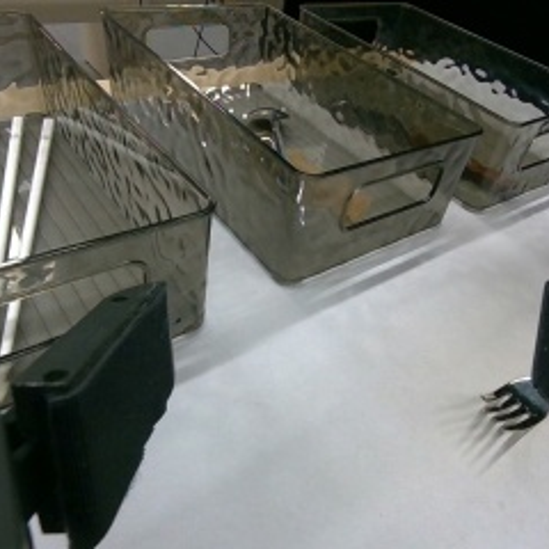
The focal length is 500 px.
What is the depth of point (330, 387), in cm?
24.7
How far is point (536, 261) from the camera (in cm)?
35.8
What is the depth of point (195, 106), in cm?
30.4
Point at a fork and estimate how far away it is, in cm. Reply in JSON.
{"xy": [515, 406], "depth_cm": 25.7}
